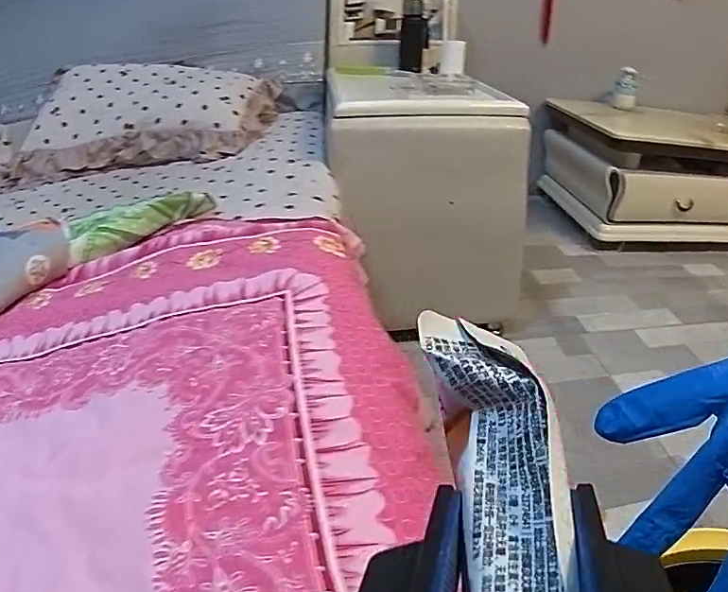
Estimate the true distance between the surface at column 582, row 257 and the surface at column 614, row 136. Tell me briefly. I get 0.45 m.
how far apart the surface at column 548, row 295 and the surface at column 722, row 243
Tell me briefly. Close to 1.01 m.
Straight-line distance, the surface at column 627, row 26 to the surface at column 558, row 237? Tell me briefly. Somewhere around 1.11 m.
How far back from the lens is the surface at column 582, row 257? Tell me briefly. It's 1.95 m away.
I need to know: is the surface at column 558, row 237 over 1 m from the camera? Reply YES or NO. YES
